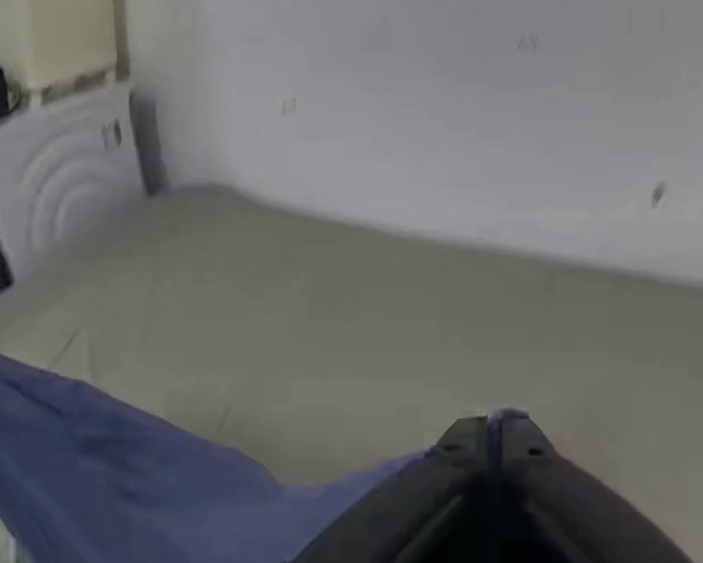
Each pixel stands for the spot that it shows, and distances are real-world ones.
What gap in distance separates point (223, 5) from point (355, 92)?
516 millimetres

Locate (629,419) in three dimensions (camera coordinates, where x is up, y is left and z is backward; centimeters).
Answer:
(-22.4, -40.1, -60.3)

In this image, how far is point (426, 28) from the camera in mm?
947

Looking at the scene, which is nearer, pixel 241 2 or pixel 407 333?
pixel 407 333

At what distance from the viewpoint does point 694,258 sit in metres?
0.879

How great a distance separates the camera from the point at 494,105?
3.134ft

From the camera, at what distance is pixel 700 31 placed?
0.641 meters

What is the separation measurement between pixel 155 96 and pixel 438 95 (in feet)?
3.491

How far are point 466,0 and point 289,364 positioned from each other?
0.815 metres

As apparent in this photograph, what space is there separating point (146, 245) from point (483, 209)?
87.4 centimetres

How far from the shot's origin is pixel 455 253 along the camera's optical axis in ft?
3.505

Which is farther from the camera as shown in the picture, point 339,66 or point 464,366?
point 339,66

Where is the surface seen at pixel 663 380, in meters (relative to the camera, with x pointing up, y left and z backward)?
(-0.183, -0.504, -0.650)

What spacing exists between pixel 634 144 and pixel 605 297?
1.122 feet

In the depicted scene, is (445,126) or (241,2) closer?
(445,126)

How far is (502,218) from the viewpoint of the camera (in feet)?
3.553

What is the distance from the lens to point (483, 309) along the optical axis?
0.882 m

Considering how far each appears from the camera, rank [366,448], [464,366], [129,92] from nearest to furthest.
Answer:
[366,448], [464,366], [129,92]

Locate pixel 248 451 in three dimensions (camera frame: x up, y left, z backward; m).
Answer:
(-0.241, 0.157, -0.653)

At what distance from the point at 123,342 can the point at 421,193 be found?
771mm

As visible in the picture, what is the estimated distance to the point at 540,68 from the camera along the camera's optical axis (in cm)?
86.0

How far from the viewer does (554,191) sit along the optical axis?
0.984 m

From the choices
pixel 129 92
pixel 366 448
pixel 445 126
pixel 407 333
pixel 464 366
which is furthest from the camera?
pixel 129 92
